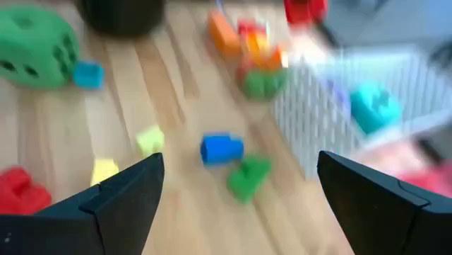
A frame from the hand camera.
Split the photo with one vertical cut so the blue brick at column 88, row 73 and the green brick at column 245, row 180 land in different parts: is the green brick at column 245, row 180 in the left or right part? Answer: right
Seen from the reverse side of a transparent slide of this photo, which side of the green brick at column 245, row 180 is the blue brick at column 88, row 73 on: left or right? Answer: right
